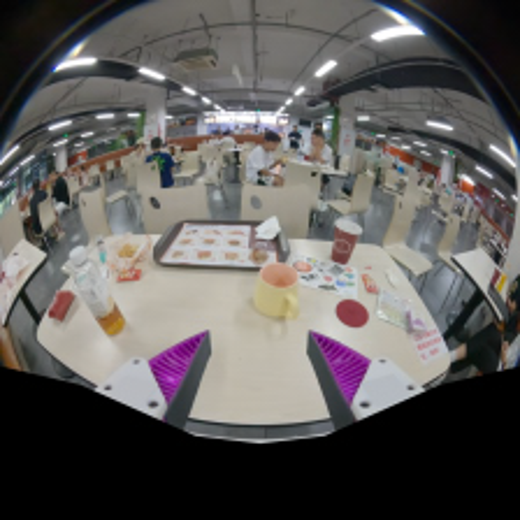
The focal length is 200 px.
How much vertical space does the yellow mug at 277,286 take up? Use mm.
89
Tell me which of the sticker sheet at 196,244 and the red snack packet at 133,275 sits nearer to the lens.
red snack packet
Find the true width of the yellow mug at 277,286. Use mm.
85
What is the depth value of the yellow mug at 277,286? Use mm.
474
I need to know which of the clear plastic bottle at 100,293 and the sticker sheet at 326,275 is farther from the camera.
sticker sheet
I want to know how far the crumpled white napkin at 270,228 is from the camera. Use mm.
724
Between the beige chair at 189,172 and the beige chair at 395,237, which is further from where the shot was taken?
beige chair at 189,172
